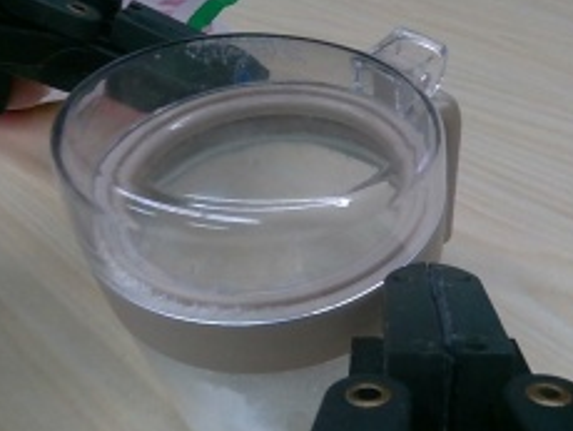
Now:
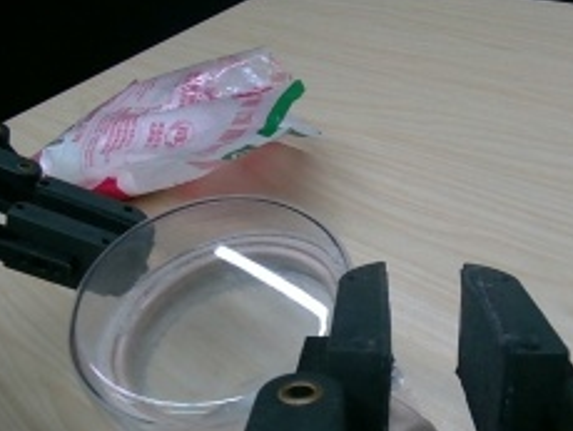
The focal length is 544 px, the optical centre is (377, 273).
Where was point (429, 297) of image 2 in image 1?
hidden
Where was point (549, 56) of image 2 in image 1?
[532, 7]
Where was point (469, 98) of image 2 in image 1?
[439, 41]
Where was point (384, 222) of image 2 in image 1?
hidden
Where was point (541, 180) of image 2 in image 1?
[510, 138]
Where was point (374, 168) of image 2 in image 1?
hidden
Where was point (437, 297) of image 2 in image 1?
hidden
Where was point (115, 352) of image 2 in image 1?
moved
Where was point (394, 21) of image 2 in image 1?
out of view
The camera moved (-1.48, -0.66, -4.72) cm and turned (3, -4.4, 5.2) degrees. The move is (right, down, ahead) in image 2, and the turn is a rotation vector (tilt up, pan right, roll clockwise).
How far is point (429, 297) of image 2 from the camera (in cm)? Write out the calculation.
Same point in image 1: hidden, so can't triangulate
Estimated depth ≈ 27.6 cm
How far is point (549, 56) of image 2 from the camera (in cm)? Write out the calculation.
Same point in image 1: (532, 7)
Lens distortion: small
Corrected for the turn = (532, 7) rotated by (-3, 4.4, -5.2) degrees = (550, 21)
Parallax in y = 21 - 56 = -35 px
Pixels from centre = 21 - 273 = -252 px
Depth = (focal length × move down - pixels from centre × move ahead) / parallax = (544 × (-0.66) - (-252) × (-4.72)) / (-35) = (-359.04 - 1189.44) / (-35) = -1548.48 / (-35) = 44.2 cm
